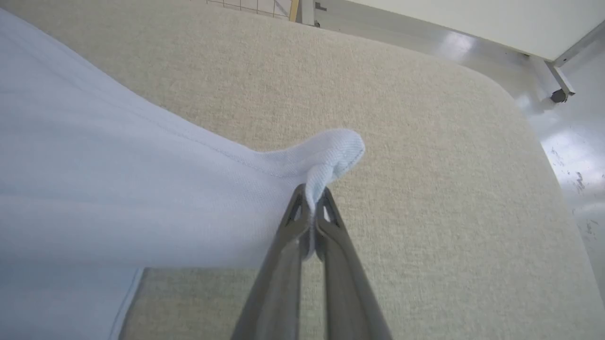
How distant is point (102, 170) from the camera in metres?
0.136

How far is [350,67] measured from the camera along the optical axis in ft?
0.783

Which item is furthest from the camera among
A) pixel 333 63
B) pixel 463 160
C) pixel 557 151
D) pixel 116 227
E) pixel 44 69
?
pixel 557 151

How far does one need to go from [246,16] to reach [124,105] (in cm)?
15.9

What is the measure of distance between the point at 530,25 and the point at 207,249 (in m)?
1.330

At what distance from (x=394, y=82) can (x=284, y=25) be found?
0.435ft

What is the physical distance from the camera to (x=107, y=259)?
0.394ft

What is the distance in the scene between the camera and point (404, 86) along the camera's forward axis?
0.243m

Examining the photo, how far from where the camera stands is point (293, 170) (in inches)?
5.94

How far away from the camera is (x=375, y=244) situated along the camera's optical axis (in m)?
0.155

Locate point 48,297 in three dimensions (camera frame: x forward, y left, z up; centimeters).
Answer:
(10.9, 12.8, -6.4)

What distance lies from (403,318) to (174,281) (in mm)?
134

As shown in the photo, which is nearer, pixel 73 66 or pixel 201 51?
pixel 73 66

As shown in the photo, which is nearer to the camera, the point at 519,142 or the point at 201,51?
the point at 201,51

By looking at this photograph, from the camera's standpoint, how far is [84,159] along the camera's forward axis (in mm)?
136

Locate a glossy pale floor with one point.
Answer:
[574, 141]

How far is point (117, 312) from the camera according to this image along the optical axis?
0.367 feet

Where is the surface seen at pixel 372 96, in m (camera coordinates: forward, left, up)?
(0.222, -0.066, 0.070)
